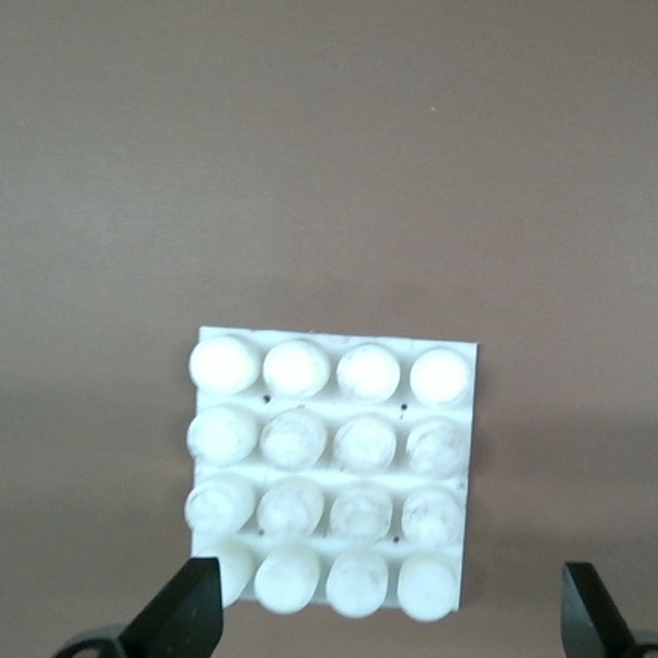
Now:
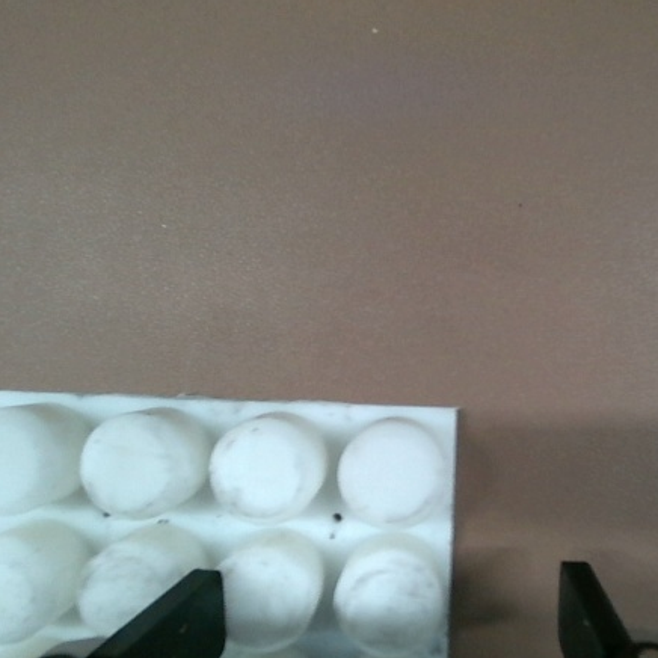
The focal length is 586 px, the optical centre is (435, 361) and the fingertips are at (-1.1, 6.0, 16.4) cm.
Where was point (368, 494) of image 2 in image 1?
[426, 388]
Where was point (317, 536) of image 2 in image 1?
[392, 417]
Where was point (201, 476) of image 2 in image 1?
[330, 377]
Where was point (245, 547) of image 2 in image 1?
[354, 418]
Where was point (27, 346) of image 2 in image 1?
[219, 299]
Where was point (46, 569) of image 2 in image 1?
[243, 427]
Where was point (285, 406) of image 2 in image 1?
[375, 339]
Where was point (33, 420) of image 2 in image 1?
[236, 343]
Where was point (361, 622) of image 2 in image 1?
[422, 459]
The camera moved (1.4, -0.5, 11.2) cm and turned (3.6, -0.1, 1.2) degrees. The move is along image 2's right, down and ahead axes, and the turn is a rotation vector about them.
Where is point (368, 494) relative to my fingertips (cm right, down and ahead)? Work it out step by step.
Match in image 1: (426, 388)
Lens distortion: small
Without the rotation = (426, 388) rotated by (-3.6, 0.1, -1.2) degrees = (428, 425)
Disparity in y = 425 - 494 = -69 px
Pixels from centre = 425 - 361 = 64 px
Depth = (focal length * move down - pixels from centre * move ahead) / disparity = (586 * (-0.5) - 64 * 11.2) / (-69) = (-293 - 716.8) / (-69) = -1009.8 / (-69) = 14.6 cm
Right of the camera = (x - centre x) * depth / focal length = (368 - 435) * 14.6 / 586 = -1.7 cm
Down from the camera = (y - centre y) * depth / focal length = (494 - 361) * 14.6 / 586 = 3.3 cm
Offset = (right, down, depth) - fingertips = (-1.7, 3.3, 14.6) - (-1.1, 6.0, 16.4) = (-0.6, -2.7, -1.8) cm
Between the fingers? no
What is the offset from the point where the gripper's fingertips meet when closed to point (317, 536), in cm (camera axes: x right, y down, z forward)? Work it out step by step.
Match in image 1: (392, 417)
Lens distortion: small
Without the rotation = (392, 417) rotated by (-3.6, 0.1, -1.2) degrees = (394, 455)
Disparity in y = 455 - 536 = -81 px
Pixels from centre = 455 - 361 = 94 px
Depth = (focal length * move down - pixels from centre * move ahead) / disparity = (586 * (-0.5) - 94 * 11.2) / (-81) = (-293 - 1052.8) / (-81) = -1345.8 / (-81) = 16.6 cm
Right of the camera = (x - centre x) * depth / focal length = (317 - 435) * 16.6 / 586 = -3.3 cm
Down from the camera = (y - centre y) * depth / focal length = (536 - 361) * 16.6 / 586 = 5.0 cm
Offset = (right, down, depth) - fingertips = (-3.3, 5.0, 16.6) - (-1.1, 6.0, 16.4) = (-2.2, -1.0, 0.2) cm
Between the fingers? maybe
